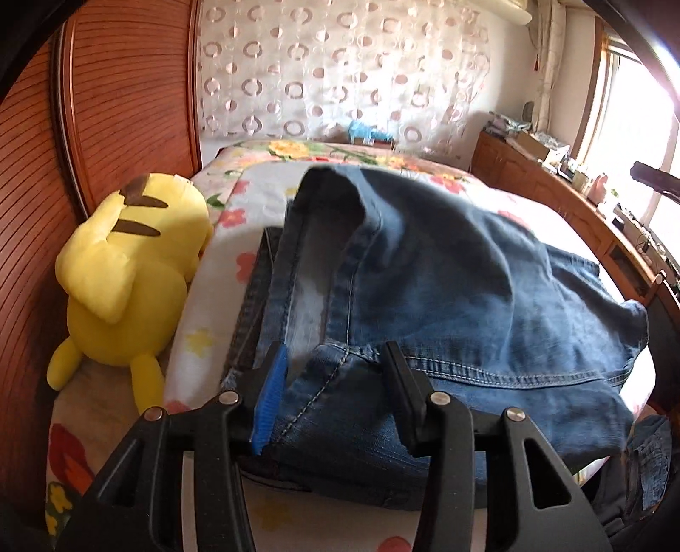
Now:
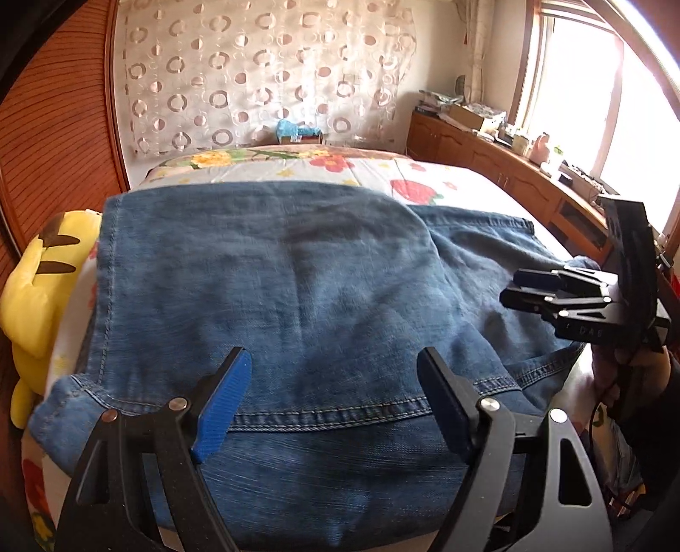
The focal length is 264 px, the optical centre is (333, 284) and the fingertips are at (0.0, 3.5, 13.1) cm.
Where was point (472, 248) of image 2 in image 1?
[563, 281]
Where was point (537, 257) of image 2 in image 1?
[604, 296]
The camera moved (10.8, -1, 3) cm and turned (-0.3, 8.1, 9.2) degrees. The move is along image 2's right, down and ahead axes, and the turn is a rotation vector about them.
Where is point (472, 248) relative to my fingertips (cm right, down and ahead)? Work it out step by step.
Match in image 1: (563, 281)
Lens distortion: too large to triangulate
Estimated depth: about 24.7 cm
Right of the camera: about 14.6 cm
Down from the camera: about -3.9 cm
From the fingertips = (right, down, depth) - fingertips = (14.6, -3.9, 24.7) - (0.0, 3.5, 13.1) = (14.6, -7.4, 11.6) cm
If I closed now, would that point be between the fingertips? no
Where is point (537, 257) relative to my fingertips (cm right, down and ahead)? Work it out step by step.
Match in image 1: (604, 296)
Lens distortion: too large to triangulate
Estimated depth: about 23.1 cm
Right of the camera: about 23.2 cm
Down from the camera: about -3.2 cm
From the fingertips = (right, down, depth) - fingertips = (23.2, -3.2, 23.1) - (0.0, 3.5, 13.1) = (23.2, -6.7, 10.0) cm
If I closed now, would that point be between the fingertips? no
